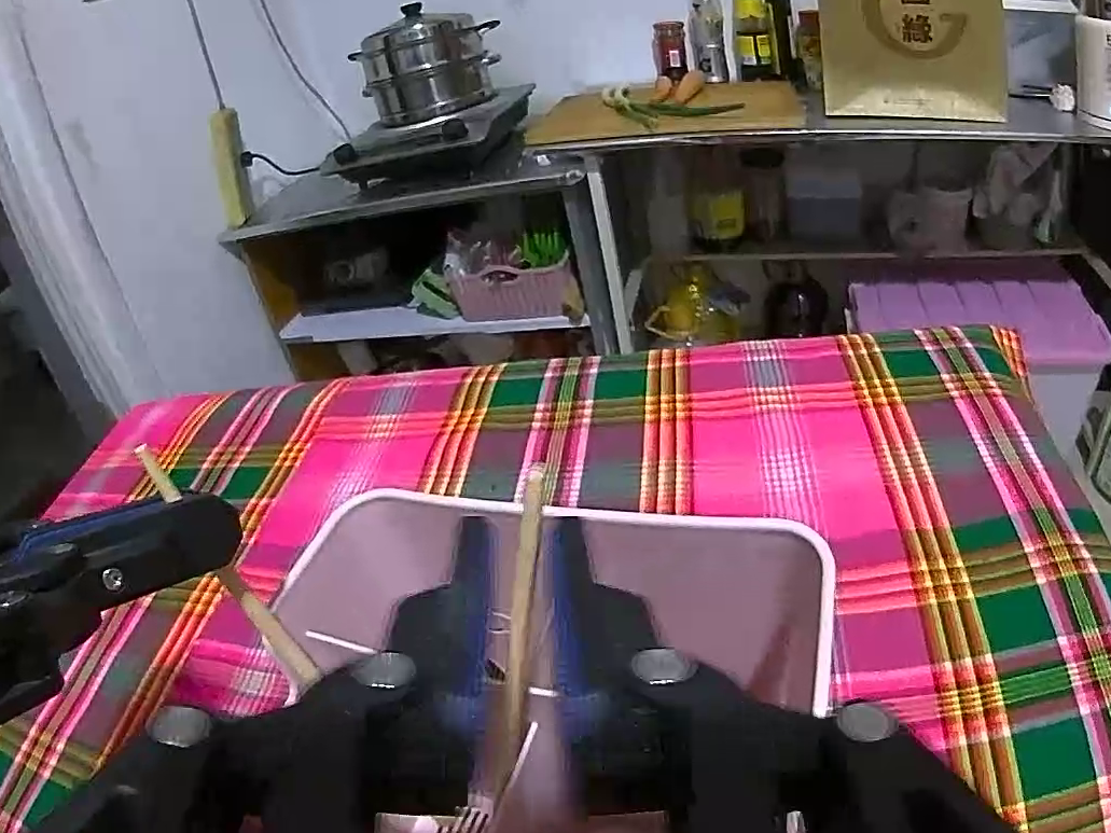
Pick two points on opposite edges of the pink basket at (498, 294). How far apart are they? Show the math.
Physical span ≈ 21.9 cm
Edge pixels: (455, 301), (574, 283)
Span in the image = sqrt((574 - 455)^2 + (301 - 283)^2) = 120 px
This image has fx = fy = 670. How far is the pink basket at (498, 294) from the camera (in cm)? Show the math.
Depth = focal length * physical span / span in the image = 670 * 21.9 / 120 = 122.3 cm
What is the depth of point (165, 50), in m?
1.022
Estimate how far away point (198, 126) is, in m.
1.125
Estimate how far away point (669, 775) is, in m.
0.066
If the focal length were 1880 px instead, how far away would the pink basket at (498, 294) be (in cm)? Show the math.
Depth = focal length * physical span / span in the image = 1880 * 21.9 / 120 = 343.1 cm
